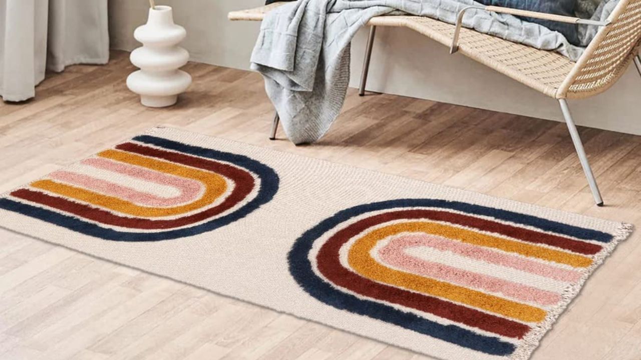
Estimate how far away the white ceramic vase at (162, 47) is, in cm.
328.1
